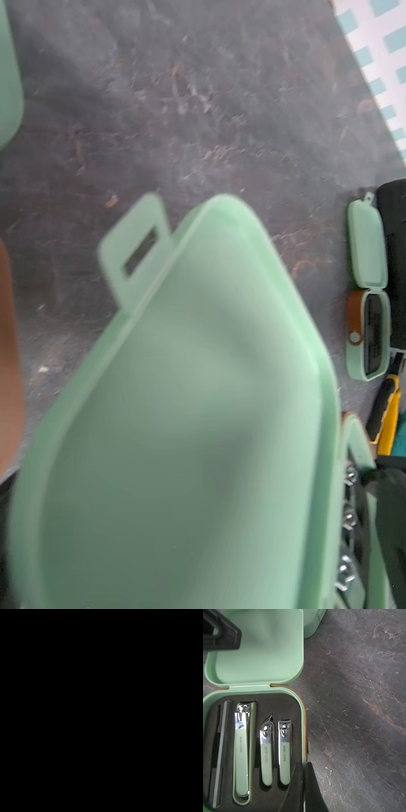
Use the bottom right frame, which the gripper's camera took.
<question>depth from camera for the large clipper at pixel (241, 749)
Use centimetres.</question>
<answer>About 10.5 centimetres.</answer>
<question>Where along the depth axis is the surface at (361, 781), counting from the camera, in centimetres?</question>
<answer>About 17.1 centimetres.</answer>
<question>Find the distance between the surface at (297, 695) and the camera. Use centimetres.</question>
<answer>About 10.6 centimetres.</answer>
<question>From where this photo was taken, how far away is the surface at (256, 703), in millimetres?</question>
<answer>About 114 millimetres.</answer>
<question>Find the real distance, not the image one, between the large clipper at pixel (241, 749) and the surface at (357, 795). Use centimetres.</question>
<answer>About 17.1 centimetres.</answer>
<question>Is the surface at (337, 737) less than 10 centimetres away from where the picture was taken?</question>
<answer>Nope.</answer>
